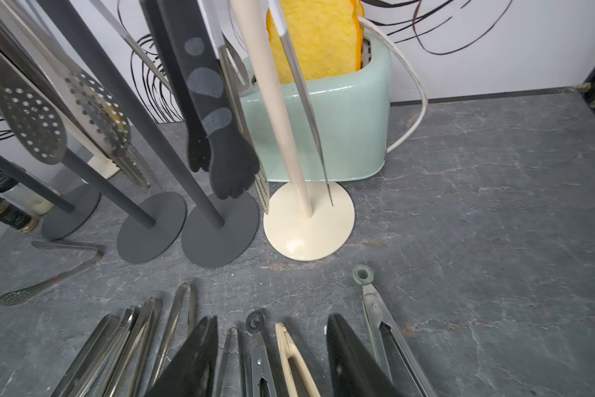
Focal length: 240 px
<question>To aim at the pale green toaster at (344, 124), must I shift up or down in what my camera sees?</question>
<answer>Head up to aim at the pale green toaster at (344, 124).</answer>
<question>I'm aiming for the pale green toaster at (344, 124): left or right from here?</question>
<answer>Pretty sure it's right.</answer>
<question>How far forward, along the gripper's axis, is the pale green toaster at (344, 124) from the tips of the jaws?</question>
<answer>Close to 0.239m.</answer>
